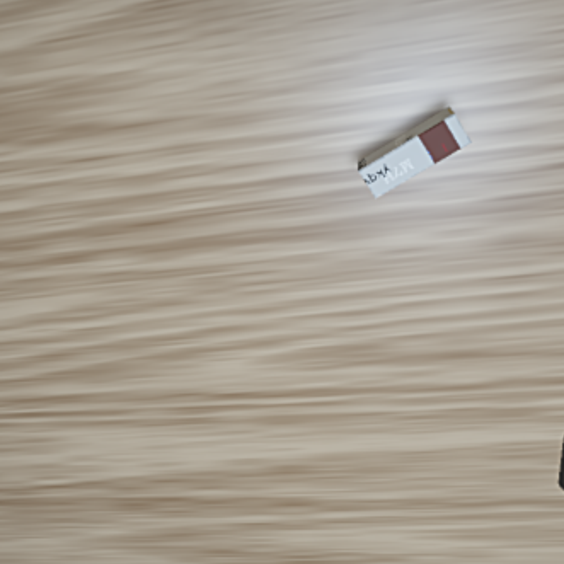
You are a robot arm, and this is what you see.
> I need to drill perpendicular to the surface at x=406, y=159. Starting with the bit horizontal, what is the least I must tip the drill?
90°.
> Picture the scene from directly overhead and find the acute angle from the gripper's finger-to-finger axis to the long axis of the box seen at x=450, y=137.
37°.
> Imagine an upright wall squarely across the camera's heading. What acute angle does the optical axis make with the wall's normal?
65°.
